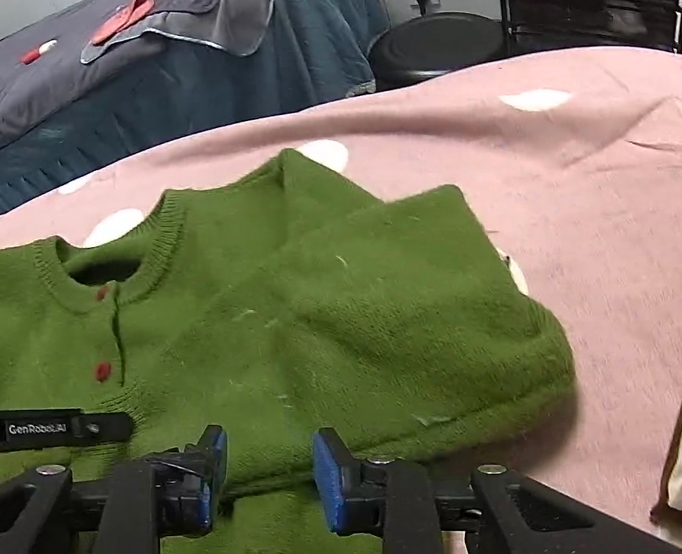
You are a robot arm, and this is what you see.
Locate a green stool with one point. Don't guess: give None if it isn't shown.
None
Point to the pink dotted bed cover. Don't guess: give None if it isn't shown.
<611, 175>
What's the distance to the black stool from the camera position? Don't guess: give None if it isn't shown.
The estimated depth of the black stool from the camera is 944 millimeters.
Which sits in front relative to the camera, the spot at <534, 211> or the spot at <139, 24>?
The spot at <534, 211> and the spot at <139, 24> differ in depth, and the closer of them is the spot at <534, 211>.
Out of the spot at <552, 172> and the spot at <130, 131>, which one is the farther away?
Of the spot at <552, 172> and the spot at <130, 131>, the more distant from the viewpoint is the spot at <130, 131>.
